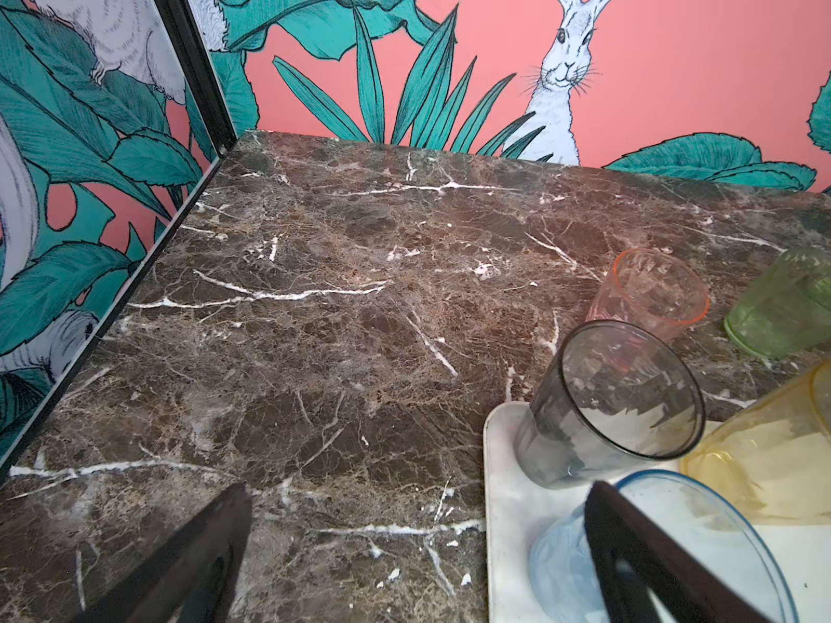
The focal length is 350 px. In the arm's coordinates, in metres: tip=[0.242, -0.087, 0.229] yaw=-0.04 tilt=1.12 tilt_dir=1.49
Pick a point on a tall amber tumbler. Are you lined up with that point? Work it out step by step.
Tall amber tumbler: at (817, 457)
Going straight down, the gripper lands at: (388, 560)
Gap right in the image ≈ 0.248 m
Gap up in the image ≈ 0.038 m
Image right, in the arm's axes = (cos(yaw), sin(yaw)) = (cos(-0.04), sin(-0.04)) = (0.999, -0.040)
Image up, in the arm's axes = (-sin(yaw), cos(yaw)) = (0.040, 0.999)
Move = gap right * image right + gap up * image up = 0.248 * (0.999, -0.040) + 0.038 * (0.040, 0.999) = (0.249, 0.028) m
Target = tip + move = (0.242, -0.087) + (0.249, 0.028) = (0.491, -0.059) m
Distance to move = sqrt(0.249^2 + 0.028^2) = 0.251 m
Lined up (within 0.02 m)? 0.251 >= 0.02, so no
